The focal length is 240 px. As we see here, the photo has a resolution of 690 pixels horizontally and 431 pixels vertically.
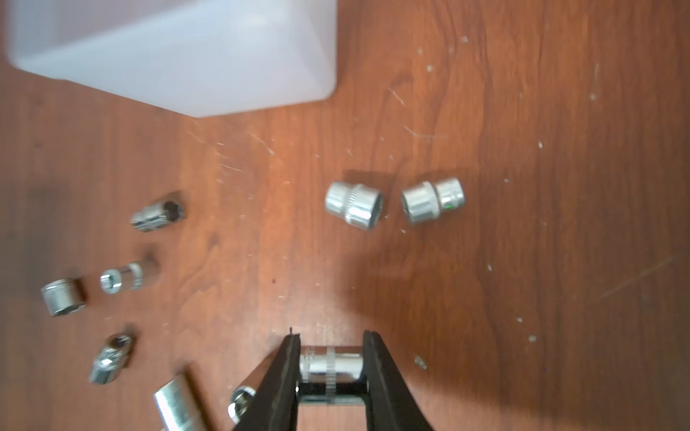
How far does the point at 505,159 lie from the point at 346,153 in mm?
71

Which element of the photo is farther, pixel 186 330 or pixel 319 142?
pixel 186 330

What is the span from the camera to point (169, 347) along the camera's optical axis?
6.27 inches

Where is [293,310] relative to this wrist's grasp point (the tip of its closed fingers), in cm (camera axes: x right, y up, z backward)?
(-2.3, 0.0, -3.7)

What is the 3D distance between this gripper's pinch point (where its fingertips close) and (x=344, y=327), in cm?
2.9

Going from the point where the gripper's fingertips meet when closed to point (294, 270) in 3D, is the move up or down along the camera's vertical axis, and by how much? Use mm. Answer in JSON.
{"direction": "up", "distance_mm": 20}

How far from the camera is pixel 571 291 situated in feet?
0.319

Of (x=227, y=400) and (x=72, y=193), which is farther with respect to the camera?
(x=72, y=193)

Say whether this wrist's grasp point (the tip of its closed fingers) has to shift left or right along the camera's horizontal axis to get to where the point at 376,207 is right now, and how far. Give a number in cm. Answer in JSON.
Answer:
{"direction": "right", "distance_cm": 1.8}

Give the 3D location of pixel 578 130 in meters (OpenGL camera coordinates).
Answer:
(0.099, 0.031, -0.097)

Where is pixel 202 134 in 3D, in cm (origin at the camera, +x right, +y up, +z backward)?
(-8.4, 4.6, -15.4)

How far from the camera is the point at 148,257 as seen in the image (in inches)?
6.59

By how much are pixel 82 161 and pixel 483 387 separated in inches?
11.83

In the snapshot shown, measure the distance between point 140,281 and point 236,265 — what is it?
6.7cm

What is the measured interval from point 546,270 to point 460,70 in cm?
8.9

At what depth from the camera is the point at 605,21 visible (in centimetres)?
9.5

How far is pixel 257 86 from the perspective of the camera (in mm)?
106

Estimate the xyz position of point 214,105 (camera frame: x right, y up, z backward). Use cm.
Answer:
(-6.3, 5.2, -12.7)

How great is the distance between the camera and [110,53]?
7.7 centimetres

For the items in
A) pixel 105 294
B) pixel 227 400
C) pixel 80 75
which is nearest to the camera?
pixel 80 75

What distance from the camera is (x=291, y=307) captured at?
0.133 meters

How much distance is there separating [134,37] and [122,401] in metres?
0.223

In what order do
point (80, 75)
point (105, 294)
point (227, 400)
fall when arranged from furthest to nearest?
point (105, 294) → point (227, 400) → point (80, 75)

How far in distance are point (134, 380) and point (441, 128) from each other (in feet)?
0.807

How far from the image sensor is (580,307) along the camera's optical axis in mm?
96

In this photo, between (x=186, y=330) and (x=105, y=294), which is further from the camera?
(x=105, y=294)

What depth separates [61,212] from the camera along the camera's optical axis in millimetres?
199
